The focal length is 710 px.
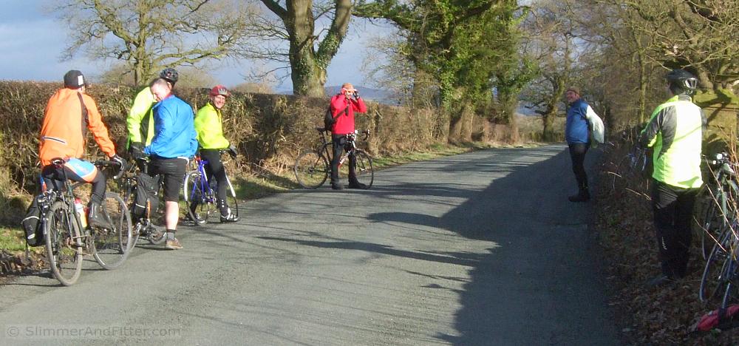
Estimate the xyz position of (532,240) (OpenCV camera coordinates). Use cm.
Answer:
(207, 86, 905)

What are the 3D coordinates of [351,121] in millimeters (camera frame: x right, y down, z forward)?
(-355, -1008, 13984)

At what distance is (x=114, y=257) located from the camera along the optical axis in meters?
7.51

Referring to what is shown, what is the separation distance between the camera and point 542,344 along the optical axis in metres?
5.25

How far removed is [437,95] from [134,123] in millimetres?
25666

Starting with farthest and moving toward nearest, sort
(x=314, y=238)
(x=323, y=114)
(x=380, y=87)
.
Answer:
1. (x=380, y=87)
2. (x=323, y=114)
3. (x=314, y=238)

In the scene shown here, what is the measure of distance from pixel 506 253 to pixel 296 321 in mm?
3470

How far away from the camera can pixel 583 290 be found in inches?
267

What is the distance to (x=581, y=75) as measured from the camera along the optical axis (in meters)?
36.9

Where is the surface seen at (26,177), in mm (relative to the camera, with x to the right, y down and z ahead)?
(-5020, 70, 10445)

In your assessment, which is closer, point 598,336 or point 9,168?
point 598,336

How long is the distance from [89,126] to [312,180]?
8.04m

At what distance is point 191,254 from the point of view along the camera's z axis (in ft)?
26.3

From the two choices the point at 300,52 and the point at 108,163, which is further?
the point at 300,52

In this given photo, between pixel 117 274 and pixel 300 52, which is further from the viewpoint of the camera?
pixel 300 52

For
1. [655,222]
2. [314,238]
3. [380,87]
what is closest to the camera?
[655,222]

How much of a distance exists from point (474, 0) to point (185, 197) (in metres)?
24.4

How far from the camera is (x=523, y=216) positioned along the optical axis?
10828mm

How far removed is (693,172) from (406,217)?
4.75 meters

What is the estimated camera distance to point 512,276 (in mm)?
7242

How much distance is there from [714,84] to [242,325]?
503 inches

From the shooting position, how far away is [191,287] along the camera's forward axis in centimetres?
659

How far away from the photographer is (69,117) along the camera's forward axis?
6.96 m
